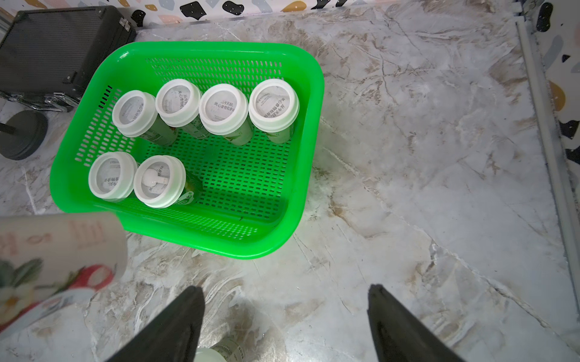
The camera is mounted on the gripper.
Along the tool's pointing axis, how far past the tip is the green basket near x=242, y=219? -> 20.0 cm
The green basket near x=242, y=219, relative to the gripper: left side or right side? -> left
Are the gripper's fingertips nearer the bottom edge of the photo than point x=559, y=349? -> no
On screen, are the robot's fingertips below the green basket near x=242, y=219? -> yes
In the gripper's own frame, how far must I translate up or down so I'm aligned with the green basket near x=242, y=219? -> 10.9 cm down
